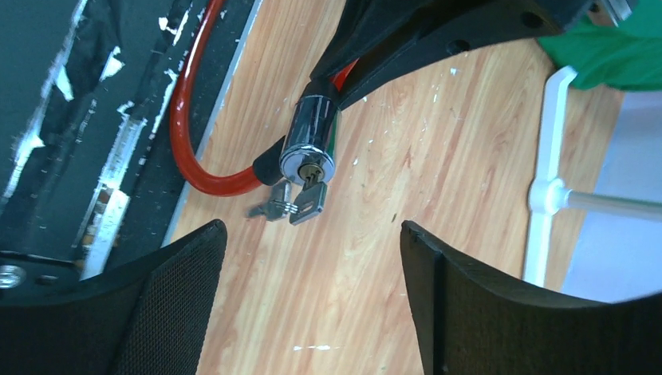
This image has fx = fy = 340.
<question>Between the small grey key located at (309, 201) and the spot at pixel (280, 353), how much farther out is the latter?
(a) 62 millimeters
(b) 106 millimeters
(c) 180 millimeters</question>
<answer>c</answer>
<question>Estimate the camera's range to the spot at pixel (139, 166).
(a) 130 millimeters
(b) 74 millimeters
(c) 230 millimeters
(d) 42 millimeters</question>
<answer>c</answer>
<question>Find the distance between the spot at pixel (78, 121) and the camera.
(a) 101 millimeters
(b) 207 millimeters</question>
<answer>b</answer>
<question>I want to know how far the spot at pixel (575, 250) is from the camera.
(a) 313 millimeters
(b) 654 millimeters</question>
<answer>b</answer>
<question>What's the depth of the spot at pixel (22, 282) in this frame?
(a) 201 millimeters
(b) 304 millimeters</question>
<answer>a</answer>
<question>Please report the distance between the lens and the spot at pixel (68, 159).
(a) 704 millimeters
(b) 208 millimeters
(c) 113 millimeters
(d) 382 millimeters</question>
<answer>b</answer>
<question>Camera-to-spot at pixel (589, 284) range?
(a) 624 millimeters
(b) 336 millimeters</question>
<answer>a</answer>
